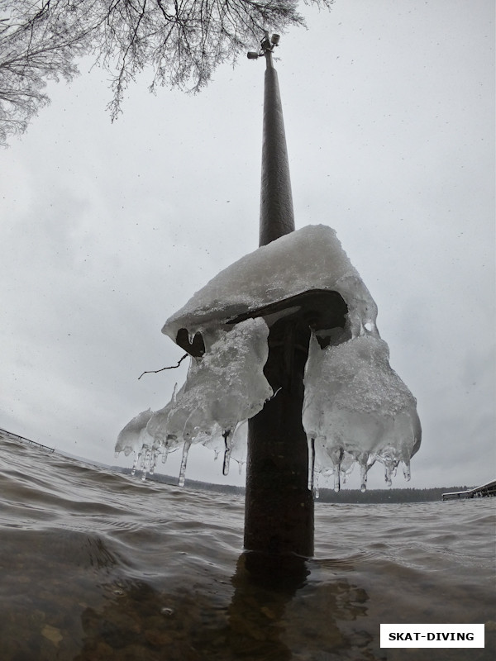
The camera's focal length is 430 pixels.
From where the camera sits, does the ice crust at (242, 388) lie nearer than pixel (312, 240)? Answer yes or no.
yes
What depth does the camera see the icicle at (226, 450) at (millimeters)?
1016 mm.
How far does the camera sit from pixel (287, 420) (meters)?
Its depth is about 0.985 m.
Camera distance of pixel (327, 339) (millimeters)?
It's about 1015 mm away.
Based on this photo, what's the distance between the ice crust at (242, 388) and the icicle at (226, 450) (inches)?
I get 7.4 in.
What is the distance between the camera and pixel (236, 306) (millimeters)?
Roughly 1005 mm.
